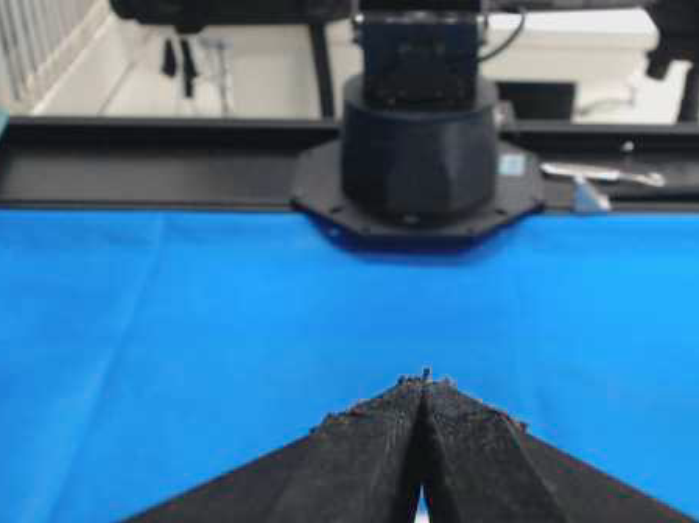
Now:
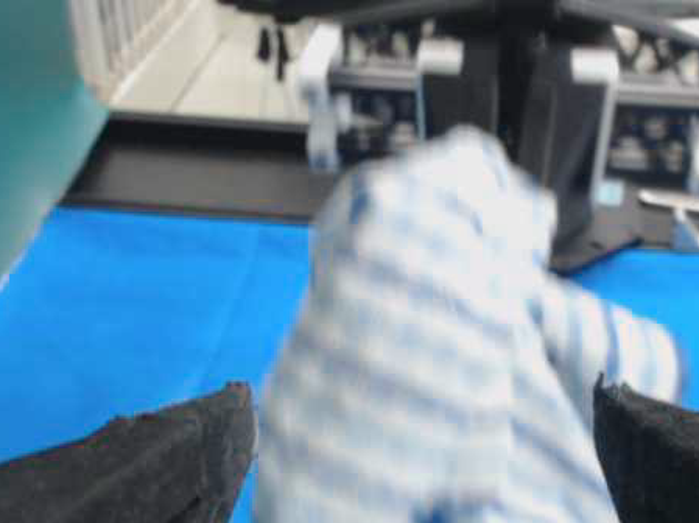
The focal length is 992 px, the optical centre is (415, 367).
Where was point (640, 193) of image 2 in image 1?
[542, 165]
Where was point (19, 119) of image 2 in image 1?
out of view
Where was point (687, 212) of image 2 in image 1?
[587, 180]
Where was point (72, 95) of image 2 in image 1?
out of view
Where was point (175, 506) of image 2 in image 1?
on the gripper
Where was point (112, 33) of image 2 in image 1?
[17, 63]
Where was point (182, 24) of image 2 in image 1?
[90, 52]
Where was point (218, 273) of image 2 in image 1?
[125, 261]
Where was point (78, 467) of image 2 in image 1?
on the gripper
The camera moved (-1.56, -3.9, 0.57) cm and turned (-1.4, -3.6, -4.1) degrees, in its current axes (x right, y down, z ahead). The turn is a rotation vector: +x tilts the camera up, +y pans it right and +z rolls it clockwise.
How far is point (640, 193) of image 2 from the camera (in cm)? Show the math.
Match in image 1: (542, 165)
Lens distortion: small
Without the rotation = (542, 165) rotated by (1.4, 3.6, 4.1) degrees = (622, 149)
Parallax in y = 149 - 193 = -44 px
Pixels from centre = 149 - 367 = -218 px
Depth = (focal length × move down - pixels from centre × move ahead) / parallax = (992 × (-3.9) - (-218) × 0.57) / (-44) = (-3868.8 - (-124.26)) / (-44) = -3744.54 / (-44) = 85.1 cm
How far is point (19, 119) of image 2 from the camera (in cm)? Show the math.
Match in image 1: out of view, so can't triangulate
Depth ≈ 76.5 cm
